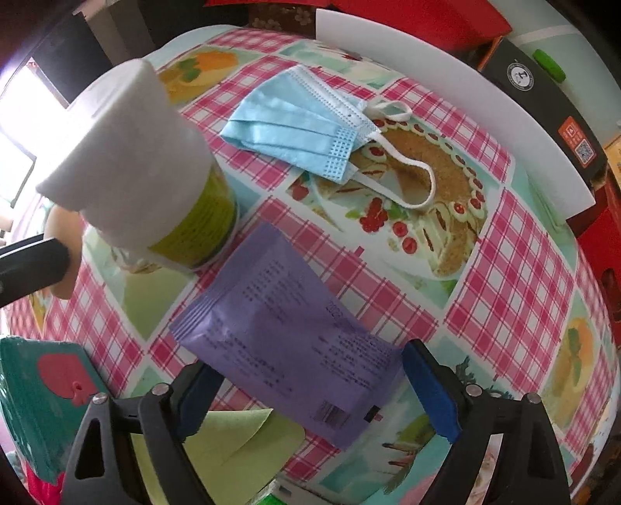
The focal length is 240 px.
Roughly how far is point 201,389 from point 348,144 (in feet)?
0.445

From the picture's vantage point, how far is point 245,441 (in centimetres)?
9.9

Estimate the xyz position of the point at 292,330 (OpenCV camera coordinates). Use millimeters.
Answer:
(-10, 25, 104)

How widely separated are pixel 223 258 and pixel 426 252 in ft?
0.376

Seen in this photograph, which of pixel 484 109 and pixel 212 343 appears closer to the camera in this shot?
pixel 212 343

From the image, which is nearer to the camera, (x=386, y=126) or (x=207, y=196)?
(x=207, y=196)

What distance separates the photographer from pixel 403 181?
0.440ft

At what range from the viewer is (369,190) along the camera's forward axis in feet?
0.436

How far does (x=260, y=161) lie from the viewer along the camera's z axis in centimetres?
13.8

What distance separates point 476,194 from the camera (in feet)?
0.434

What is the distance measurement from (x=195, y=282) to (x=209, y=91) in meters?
0.170

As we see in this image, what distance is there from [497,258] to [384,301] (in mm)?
89

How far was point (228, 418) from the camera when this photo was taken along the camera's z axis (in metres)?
0.101

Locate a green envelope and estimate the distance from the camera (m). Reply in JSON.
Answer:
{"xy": [237, 439], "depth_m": 0.099}

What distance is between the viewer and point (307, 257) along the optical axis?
126 mm

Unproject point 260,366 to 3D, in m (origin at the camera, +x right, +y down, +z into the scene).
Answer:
(-0.024, 0.040, 0.096)

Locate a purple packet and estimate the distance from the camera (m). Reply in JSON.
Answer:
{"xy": [287, 330], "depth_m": 0.103}

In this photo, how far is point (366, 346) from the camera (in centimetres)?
11.1
